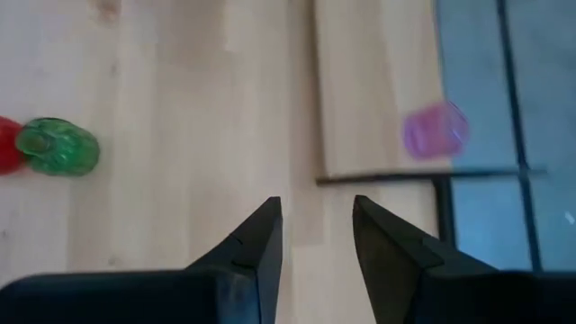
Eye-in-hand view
1. can u tell if the pink vase near (436, 133) is left or right of gripper
Right
2. What's the z-distance of the pink vase near (436, 133) from the camera? Round it.
39 centimeters
